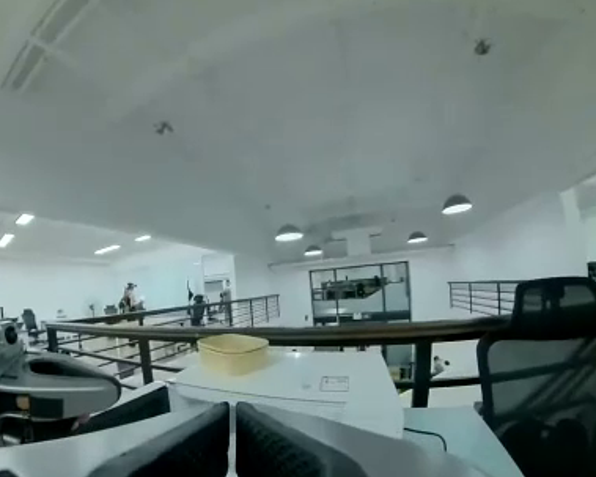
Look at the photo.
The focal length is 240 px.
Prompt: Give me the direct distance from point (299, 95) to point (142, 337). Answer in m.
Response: 3.065 m

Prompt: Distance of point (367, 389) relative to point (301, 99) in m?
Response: 3.245 m

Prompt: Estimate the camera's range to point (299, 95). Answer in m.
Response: 2.854 m

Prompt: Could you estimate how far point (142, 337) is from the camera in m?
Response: 1.093 m

